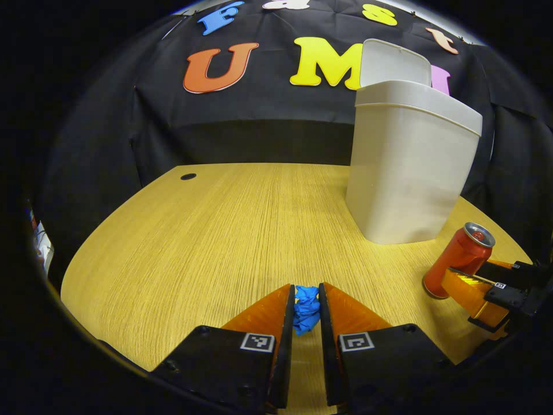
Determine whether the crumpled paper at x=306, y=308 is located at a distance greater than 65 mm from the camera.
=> Yes.
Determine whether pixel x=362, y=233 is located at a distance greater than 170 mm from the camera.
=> Yes.
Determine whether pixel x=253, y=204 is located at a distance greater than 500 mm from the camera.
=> No.
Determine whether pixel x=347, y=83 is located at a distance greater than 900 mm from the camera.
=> No.
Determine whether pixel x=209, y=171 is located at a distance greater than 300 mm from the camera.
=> Yes.
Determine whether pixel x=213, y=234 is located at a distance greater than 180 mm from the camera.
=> Yes.
